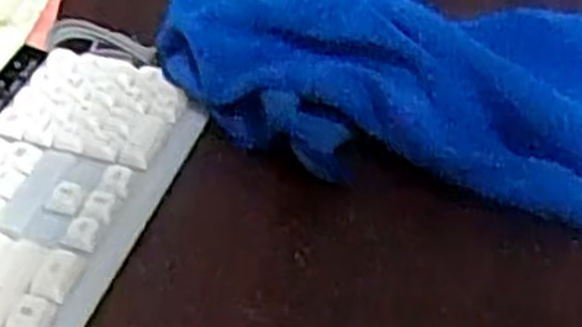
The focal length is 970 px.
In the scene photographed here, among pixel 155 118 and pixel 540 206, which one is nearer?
pixel 540 206

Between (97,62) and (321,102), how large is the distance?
0.141 meters

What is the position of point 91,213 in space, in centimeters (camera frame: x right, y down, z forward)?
(-9.8, 2.5, 47.6)

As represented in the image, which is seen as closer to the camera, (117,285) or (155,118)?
(117,285)

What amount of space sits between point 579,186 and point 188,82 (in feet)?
0.687

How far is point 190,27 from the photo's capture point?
515mm

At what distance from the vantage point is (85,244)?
18.20 inches

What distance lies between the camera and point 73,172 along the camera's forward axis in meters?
0.496

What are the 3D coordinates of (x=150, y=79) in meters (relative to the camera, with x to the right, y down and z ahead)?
(-0.080, -0.048, 0.551)

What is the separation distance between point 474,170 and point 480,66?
5.2cm

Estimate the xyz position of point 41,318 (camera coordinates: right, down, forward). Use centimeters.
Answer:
(-11.1, 6.9, 43.2)

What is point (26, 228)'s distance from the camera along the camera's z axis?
0.470m

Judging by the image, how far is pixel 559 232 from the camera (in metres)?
0.461

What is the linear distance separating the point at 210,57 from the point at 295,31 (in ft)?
0.156

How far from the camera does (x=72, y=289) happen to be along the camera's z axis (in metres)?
0.447

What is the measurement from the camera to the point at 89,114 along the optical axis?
527mm

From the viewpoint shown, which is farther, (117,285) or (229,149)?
(229,149)

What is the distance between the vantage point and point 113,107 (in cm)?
53.2

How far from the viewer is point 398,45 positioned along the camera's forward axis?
0.489 m

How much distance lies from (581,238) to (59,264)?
0.798 ft
